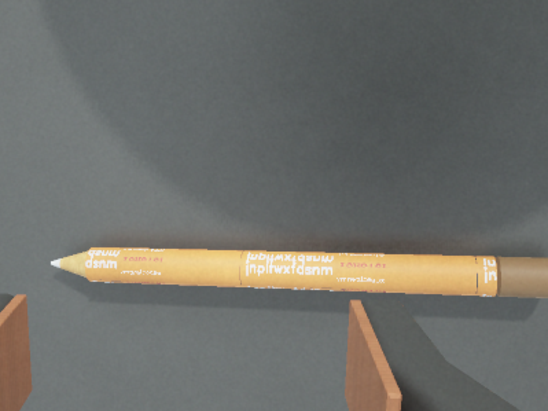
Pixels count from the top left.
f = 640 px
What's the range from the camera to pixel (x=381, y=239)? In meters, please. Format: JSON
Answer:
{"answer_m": 0.190}
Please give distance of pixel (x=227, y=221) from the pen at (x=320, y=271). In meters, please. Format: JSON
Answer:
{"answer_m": 0.033}
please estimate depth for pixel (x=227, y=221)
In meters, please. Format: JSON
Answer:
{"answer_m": 0.196}
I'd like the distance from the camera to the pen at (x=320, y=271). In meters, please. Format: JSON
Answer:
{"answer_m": 0.185}
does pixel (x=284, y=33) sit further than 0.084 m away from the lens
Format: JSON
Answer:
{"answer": true}
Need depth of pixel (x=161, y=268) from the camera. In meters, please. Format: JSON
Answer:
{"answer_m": 0.193}
